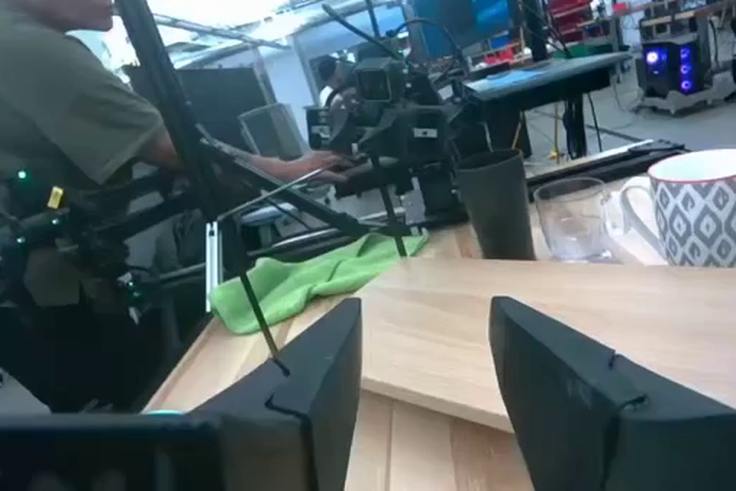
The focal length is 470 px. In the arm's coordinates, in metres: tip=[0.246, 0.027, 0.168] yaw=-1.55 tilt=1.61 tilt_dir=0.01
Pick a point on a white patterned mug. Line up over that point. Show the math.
White patterned mug: pixel (709, 191)
Going straight down, the gripper lands: below the image
Error right in the image: about 0.231 m
Error up in the image: about 0.258 m
Image right, in the arm's axes = (cos(yaw), sin(yaw)) = (cos(-1.55), sin(-1.55)) = (0.021, -1.000)
Image up, in the arm's axes = (-sin(yaw), cos(yaw)) = (1.000, 0.021)
Move = error right * image right + error up * image up = 0.231 * (0.021, -1.000) + 0.258 * (1.000, 0.021) = (0.263, -0.226) m
New position = tip + move = (0.246, 0.027) + (0.263, -0.226) = (0.509, -0.199) m
Length of the move = sqrt(0.263^2 + (-0.226)^2) = 0.347 m
Lined up already (within 0.02 m)? 0.347 >= 0.02, so no
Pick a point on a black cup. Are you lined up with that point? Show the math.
Black cup: pixel (490, 173)
Going straight down, the gripper lands: below the image
Error right in the image: about 0.093 m
Error up in the image: about 0.402 m
Image right, in the arm's axes = (cos(yaw), sin(yaw)) = (cos(-1.55), sin(-1.55)) = (0.021, -1.000)
Image up, in the arm's axes = (-sin(yaw), cos(yaw)) = (1.000, 0.021)
Move = error right * image right + error up * image up = 0.093 * (0.021, -1.000) + 0.402 * (1.000, 0.021) = (0.404, -0.085) m
New position = tip + move = (0.246, 0.027) + (0.404, -0.085) = (0.650, -0.058) m
Length of the move = sqrt(0.404^2 + (-0.085)^2) = 0.413 m
Lined up (within 0.02 m)? 0.413 >= 0.02, so no
